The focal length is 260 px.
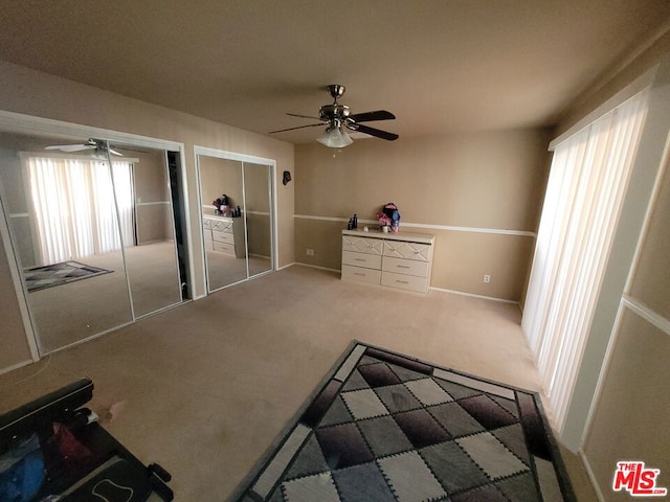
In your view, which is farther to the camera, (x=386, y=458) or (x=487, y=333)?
(x=487, y=333)

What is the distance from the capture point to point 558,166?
8.99 feet

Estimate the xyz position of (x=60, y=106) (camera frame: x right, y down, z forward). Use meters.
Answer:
(-2.45, -1.29, 2.29)

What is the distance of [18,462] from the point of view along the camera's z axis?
1293mm

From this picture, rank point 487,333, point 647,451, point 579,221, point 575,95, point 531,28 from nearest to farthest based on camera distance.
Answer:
point 647,451 → point 531,28 → point 579,221 → point 575,95 → point 487,333

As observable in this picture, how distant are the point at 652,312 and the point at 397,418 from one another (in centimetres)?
154

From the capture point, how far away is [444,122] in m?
3.37

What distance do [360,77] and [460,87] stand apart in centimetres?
91

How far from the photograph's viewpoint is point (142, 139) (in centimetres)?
294

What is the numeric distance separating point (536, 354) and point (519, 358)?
0.54ft

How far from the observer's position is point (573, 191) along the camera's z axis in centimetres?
220

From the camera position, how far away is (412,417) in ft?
6.12

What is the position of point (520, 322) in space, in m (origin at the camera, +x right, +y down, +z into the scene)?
(2.39, 0.92, 3.30)

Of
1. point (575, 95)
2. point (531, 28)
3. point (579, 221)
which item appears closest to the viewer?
point (531, 28)

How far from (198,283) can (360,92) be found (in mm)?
3255

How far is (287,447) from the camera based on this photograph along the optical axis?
161 centimetres

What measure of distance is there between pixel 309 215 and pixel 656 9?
181 inches

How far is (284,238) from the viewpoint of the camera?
528 centimetres

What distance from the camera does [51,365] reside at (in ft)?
7.54

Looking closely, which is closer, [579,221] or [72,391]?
[72,391]

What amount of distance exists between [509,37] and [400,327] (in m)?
2.72

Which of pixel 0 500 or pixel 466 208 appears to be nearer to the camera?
pixel 0 500

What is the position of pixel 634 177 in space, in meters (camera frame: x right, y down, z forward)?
(1.56, -0.39, 1.34)
